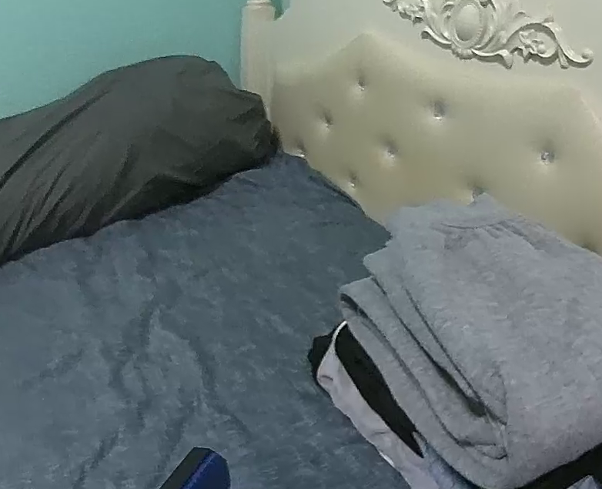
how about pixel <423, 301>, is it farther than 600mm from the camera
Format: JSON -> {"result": false}
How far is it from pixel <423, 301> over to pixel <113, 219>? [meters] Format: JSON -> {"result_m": 0.776}
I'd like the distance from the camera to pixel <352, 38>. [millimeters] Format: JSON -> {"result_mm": 830}
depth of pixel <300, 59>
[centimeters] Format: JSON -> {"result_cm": 99.4}
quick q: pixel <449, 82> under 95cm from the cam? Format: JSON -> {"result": true}
